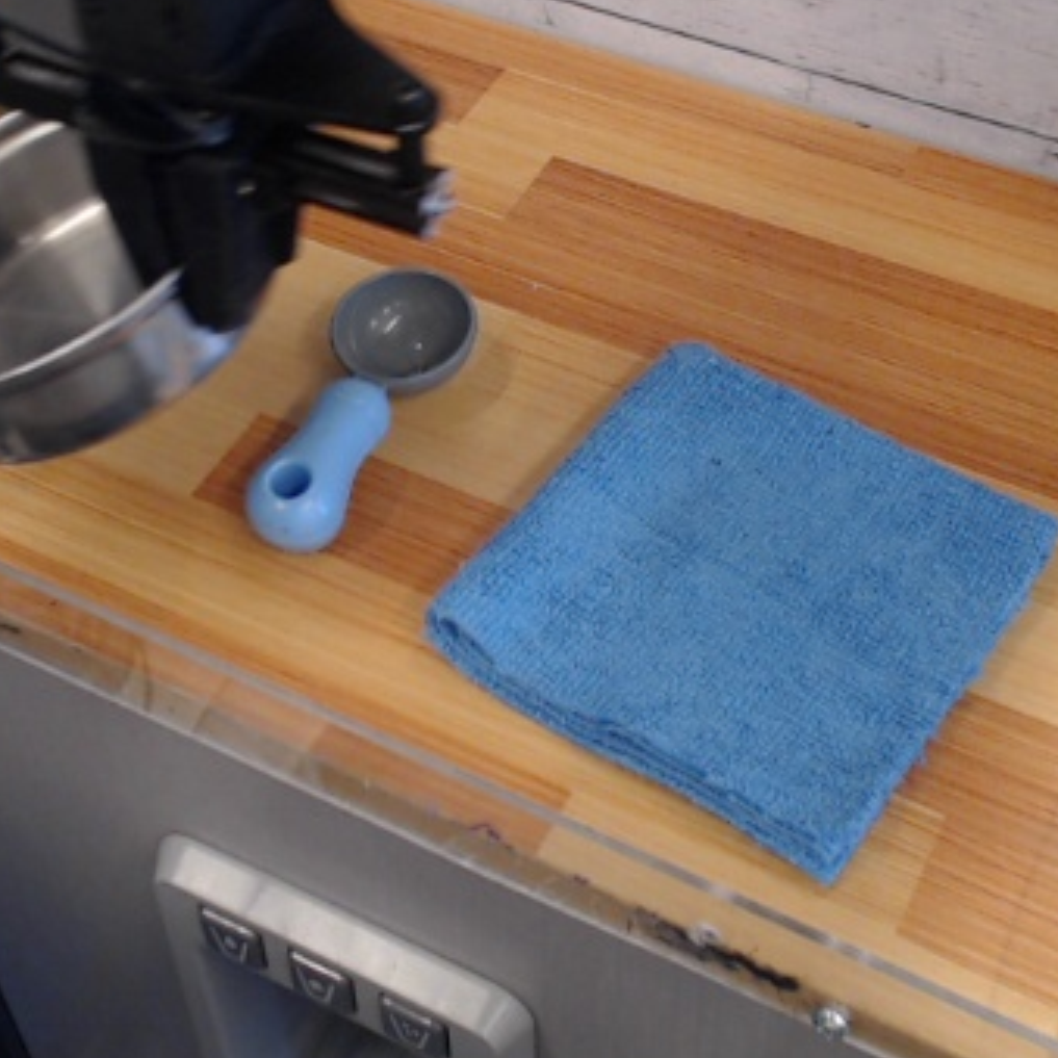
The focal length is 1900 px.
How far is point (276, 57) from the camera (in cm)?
33.3
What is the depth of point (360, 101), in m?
0.325
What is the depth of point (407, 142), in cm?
33.1
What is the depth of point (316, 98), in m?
0.326
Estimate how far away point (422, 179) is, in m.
0.338
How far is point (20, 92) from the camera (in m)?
0.363
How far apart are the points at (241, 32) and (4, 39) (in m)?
0.061
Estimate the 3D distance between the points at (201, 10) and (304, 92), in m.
0.022
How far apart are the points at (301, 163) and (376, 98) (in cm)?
2.5
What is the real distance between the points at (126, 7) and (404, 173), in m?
0.055
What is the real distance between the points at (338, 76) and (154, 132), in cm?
4.5
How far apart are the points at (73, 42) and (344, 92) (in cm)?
5.1
